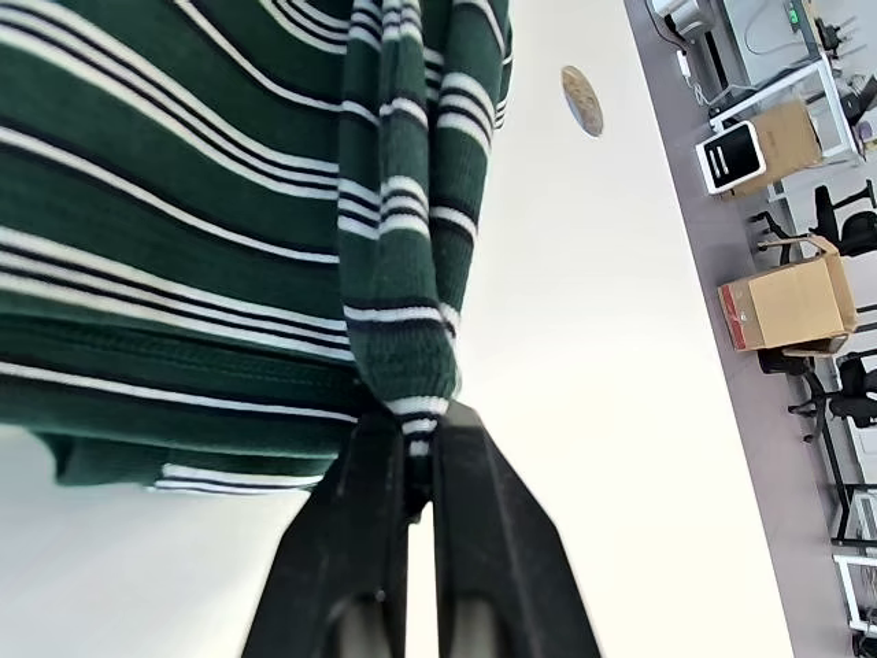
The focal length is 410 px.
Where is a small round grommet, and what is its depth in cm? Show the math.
Position in the image: (584, 99)
Edges: (564, 65), (599, 135)
Span in pixels = √((599 − 564)² + (135 − 65)²) = 78 px
Actual span ≈ 5.2 cm
Depth = focal length × actual span ÷ span in pixels = 410 × 5.2 ÷ 78 = 27.3 cm
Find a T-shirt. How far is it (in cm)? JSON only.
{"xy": [206, 206], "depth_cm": 11.6}
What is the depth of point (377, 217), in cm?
10.1
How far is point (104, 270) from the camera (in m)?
0.102
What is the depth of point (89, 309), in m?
0.098
